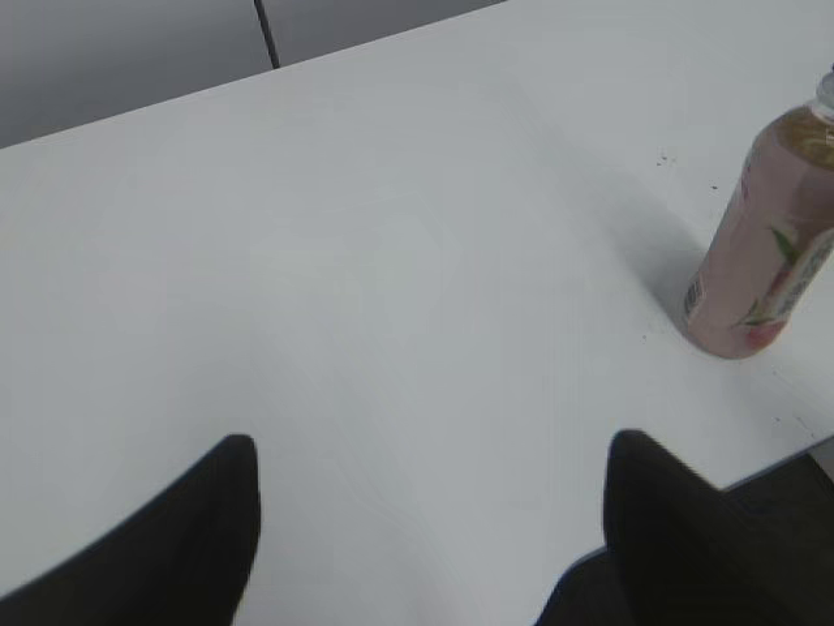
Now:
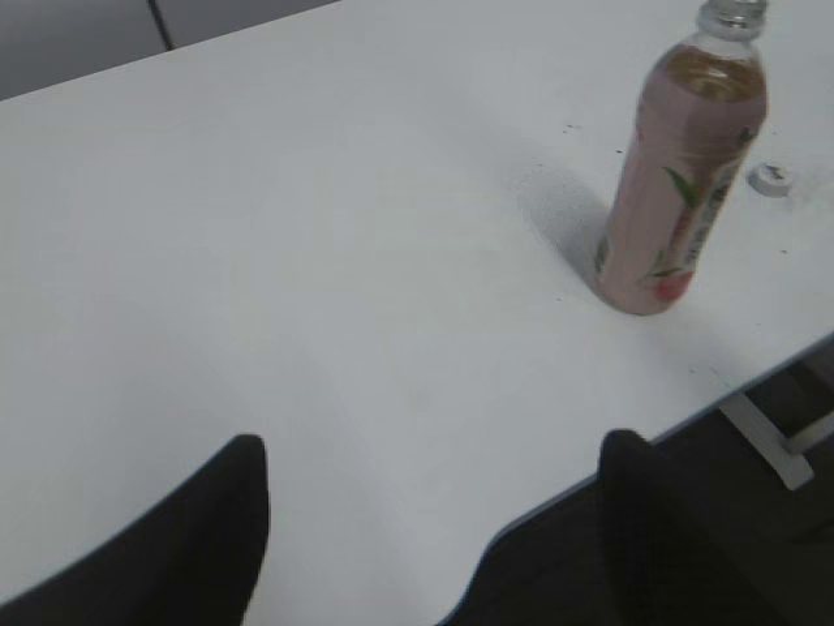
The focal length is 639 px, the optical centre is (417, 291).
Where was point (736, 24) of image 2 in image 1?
out of view
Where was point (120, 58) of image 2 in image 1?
[232, 71]
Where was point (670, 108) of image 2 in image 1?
[779, 173]
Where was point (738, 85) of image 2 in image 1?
out of view
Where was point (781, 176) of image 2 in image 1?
out of view
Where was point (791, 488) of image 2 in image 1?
out of view
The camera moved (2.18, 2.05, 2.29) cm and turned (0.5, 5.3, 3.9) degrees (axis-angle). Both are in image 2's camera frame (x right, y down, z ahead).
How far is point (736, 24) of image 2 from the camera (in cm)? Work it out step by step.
Match in image 1: out of view, so can't triangulate
Depth ≈ 27.9 cm
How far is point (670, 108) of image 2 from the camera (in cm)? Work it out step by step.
Match in image 1: (779, 173)
Lens distortion: small
Without the rotation = (779, 173) rotated by (-0.5, -5.3, -3.9) degrees = (696, 163)
Disparity in y = 163 − 108 = 55 px
Pixels from centre = 163 − 291 = -128 px
Depth = (focal length × move down − pixels from centre × move ahead) / disparity = (639 × 2.05 − (-128) × 2.29) / 55 = (1309.95 − (-293.12)) / 55 = 1603.07 / 55 = 29.1 cm
